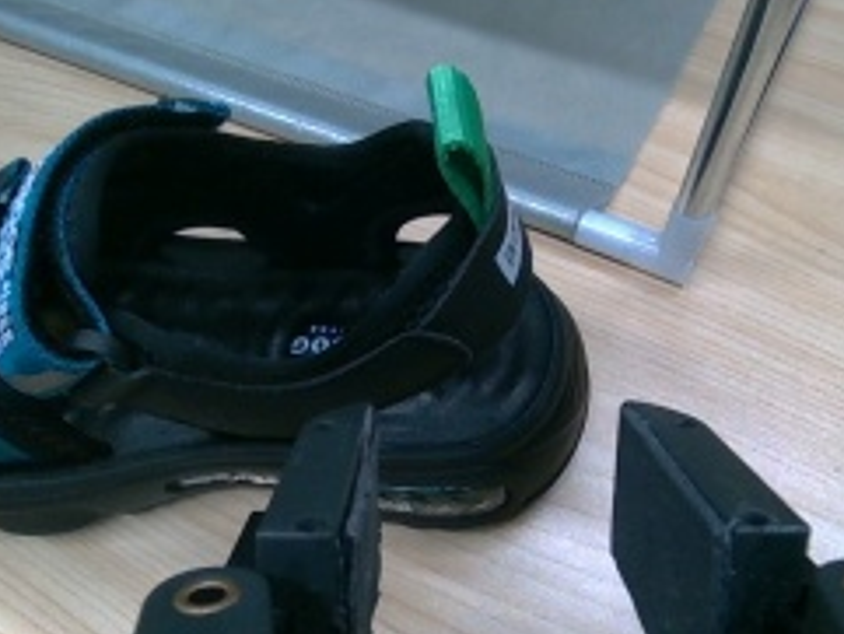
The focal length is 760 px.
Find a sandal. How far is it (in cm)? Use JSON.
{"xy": [162, 295], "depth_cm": 20.0}
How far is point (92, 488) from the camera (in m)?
0.178
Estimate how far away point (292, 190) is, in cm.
17.1
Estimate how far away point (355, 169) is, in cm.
16.2
